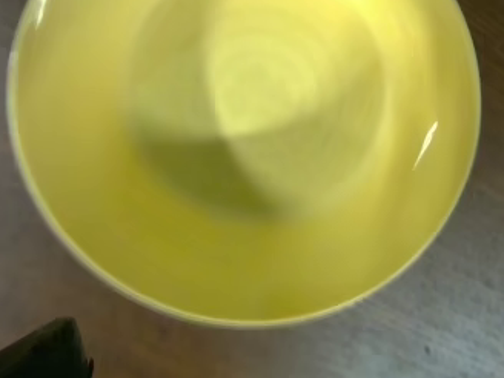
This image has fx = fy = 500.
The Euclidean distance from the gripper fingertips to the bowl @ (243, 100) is 3.8 in.
